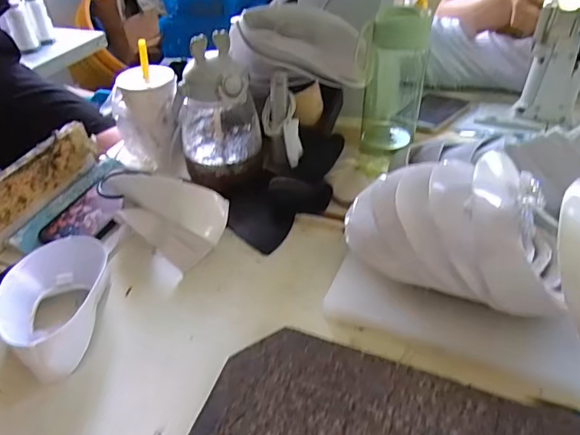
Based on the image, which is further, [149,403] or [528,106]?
[528,106]

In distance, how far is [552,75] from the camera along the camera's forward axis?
0.698 m

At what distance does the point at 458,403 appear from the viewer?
15.80 inches

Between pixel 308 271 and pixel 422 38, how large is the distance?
31.1cm

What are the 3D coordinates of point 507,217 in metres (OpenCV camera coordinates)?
(0.179, 0.000, 0.399)

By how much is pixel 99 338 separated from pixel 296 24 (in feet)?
1.480

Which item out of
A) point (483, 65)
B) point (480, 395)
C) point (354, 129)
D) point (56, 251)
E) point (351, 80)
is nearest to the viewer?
point (480, 395)

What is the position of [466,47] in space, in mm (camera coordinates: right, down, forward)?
(302, -293, 828)

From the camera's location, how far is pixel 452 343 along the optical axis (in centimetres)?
45.6

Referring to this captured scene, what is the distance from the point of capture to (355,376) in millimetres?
422

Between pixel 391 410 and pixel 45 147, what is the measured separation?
52.7 cm

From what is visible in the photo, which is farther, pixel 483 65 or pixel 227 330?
pixel 483 65

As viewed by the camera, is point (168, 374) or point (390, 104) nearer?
point (168, 374)

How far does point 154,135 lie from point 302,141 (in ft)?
0.734

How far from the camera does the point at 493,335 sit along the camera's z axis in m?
0.445

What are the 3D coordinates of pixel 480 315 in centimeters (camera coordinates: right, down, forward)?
(17.8, 9.2, 45.2)

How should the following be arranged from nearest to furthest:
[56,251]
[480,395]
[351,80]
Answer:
1. [480,395]
2. [56,251]
3. [351,80]

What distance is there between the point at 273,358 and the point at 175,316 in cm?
12.5

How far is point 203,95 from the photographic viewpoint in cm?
57.2

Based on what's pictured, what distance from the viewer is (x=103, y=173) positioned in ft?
2.234

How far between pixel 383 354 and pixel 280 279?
14.4 cm

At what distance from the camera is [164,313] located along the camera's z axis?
1.638ft

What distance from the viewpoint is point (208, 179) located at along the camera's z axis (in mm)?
623
